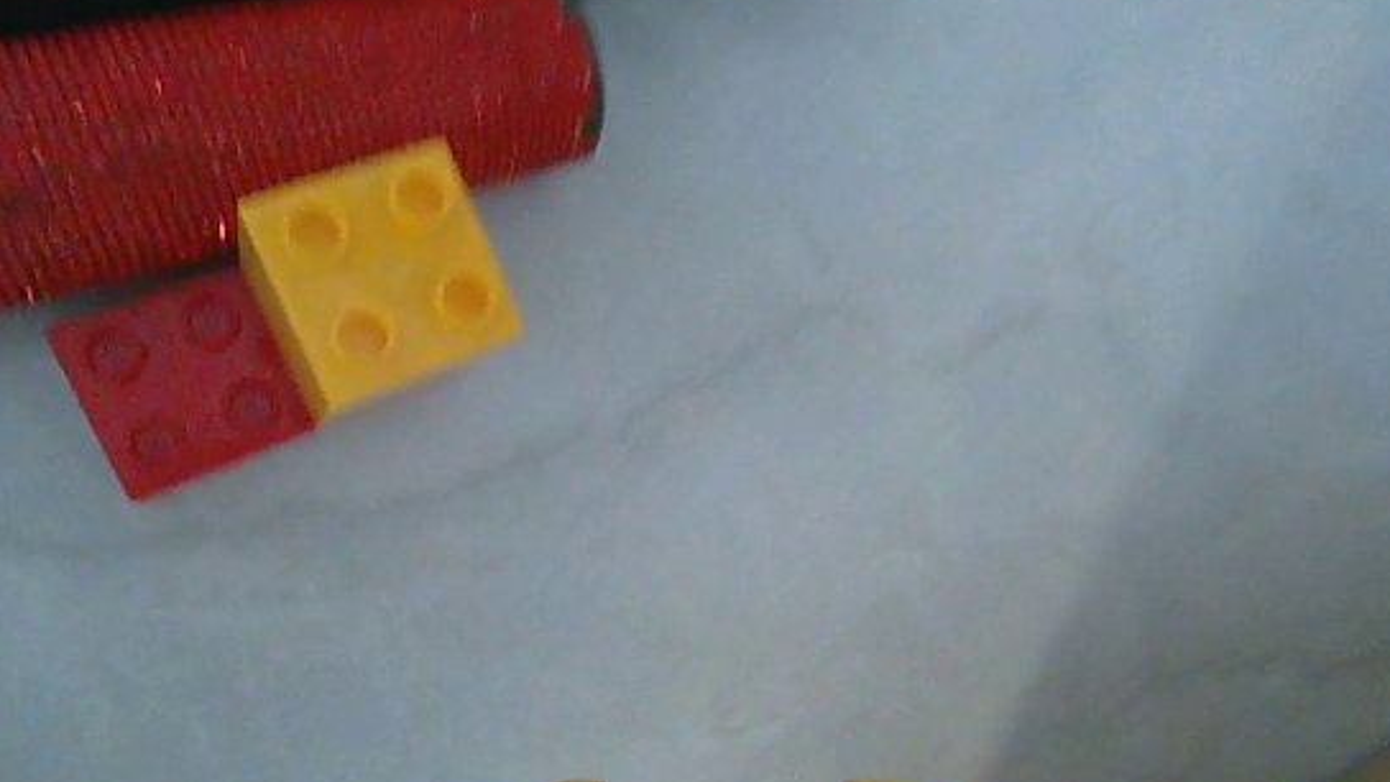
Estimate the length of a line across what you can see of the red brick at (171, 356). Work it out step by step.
Real span ≈ 3.1 cm
Opposite edges: (146, 294), (218, 469)
Span in pixels = √((218 − 146)² + (469 − 294)²) = 189 px
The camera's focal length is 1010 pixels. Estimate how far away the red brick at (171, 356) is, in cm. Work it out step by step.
Depth = focal length × real span / span in pixels = 1010 × 3.1 / 189 = 16.6 cm
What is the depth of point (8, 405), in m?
0.175
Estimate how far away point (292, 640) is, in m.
0.193
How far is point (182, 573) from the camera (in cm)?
18.6
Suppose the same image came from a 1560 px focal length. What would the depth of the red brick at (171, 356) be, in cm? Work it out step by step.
Depth = focal length × real span / span in pixels = 1560 × 3.1 / 189 = 25.6 cm
